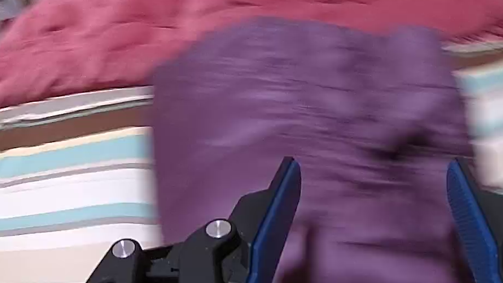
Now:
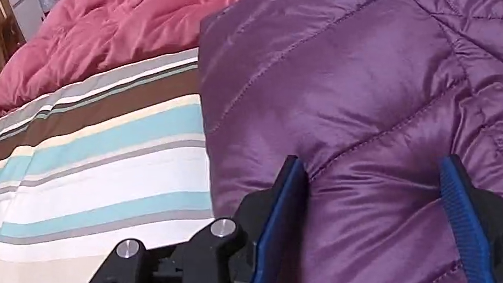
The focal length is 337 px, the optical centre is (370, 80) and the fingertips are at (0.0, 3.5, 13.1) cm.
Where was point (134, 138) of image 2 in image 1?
[92, 157]
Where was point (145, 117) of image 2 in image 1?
[102, 141]
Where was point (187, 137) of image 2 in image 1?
[139, 161]
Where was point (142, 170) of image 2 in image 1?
[98, 184]
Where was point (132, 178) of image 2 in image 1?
[90, 190]
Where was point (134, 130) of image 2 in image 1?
[92, 150]
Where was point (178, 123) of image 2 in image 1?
[131, 149]
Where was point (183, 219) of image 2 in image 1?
[136, 229]
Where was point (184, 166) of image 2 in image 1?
[133, 183]
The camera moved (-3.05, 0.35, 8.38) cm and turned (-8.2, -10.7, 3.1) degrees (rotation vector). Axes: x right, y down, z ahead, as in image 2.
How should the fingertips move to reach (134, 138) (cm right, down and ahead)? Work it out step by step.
Match in image 1: (92, 157)
Lens distortion: too large to triangulate
Depth by eye ~ 25.8 cm
Right of the camera ~ -22.4 cm
Down from the camera ~ 5.5 cm
Offset = (right, down, depth) - fingertips = (-22.4, 5.5, 25.8) - (0.0, 3.5, 13.1) = (-22.4, 2.0, 12.7) cm
Would the fingertips close on that exact spot? no
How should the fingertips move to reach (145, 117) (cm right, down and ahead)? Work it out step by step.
Match in image 1: (102, 141)
Lens distortion: too large to triangulate
Depth by eye ~ 27.9 cm
Right of the camera ~ -22.4 cm
Down from the camera ~ 3.7 cm
Offset = (right, down, depth) - fingertips = (-22.4, 3.7, 27.9) - (0.0, 3.5, 13.1) = (-22.4, 0.2, 14.8) cm
Would the fingertips close on that exact spot? no
